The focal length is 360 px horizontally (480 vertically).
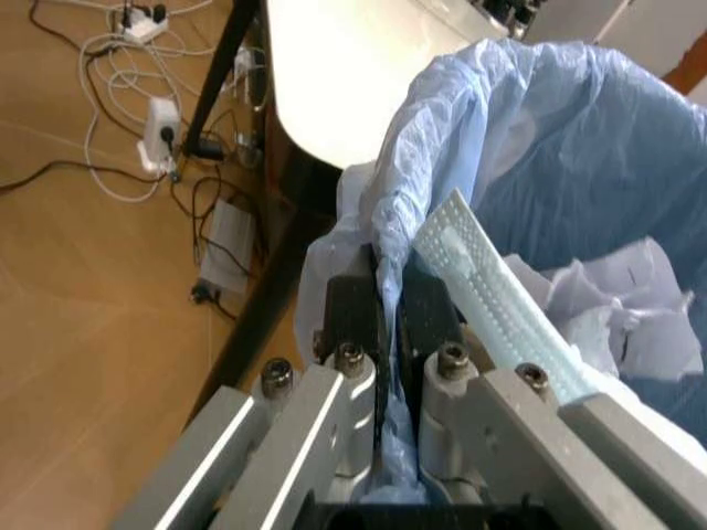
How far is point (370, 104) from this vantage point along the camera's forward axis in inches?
12.26

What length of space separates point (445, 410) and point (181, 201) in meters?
1.114

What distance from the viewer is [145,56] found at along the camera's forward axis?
4.079 feet

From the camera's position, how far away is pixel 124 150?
102.7cm

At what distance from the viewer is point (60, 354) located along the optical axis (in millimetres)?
726

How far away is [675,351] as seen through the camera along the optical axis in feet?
0.510

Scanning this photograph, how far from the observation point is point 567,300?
167mm

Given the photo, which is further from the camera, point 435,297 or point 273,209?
point 273,209

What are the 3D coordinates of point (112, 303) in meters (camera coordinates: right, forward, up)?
(-0.554, 0.822, -0.063)

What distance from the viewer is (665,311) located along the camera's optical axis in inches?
6.11

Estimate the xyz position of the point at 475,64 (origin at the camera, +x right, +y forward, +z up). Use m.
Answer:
(0.048, 0.137, 0.059)

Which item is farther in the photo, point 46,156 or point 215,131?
point 215,131

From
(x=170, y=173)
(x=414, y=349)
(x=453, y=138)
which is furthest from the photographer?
(x=170, y=173)

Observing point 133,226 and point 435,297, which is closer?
point 435,297

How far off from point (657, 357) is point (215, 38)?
5.554 ft

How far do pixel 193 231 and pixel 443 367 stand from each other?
1060 millimetres

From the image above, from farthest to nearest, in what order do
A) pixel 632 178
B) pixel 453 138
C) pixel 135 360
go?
pixel 135 360
pixel 632 178
pixel 453 138

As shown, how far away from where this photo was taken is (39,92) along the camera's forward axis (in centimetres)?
96.2

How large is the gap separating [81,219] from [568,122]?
1042 mm

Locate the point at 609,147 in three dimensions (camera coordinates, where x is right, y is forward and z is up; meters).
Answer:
(0.126, 0.173, 0.044)

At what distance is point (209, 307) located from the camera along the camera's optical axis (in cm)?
95.0

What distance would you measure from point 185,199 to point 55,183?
0.301m

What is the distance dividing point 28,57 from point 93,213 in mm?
435
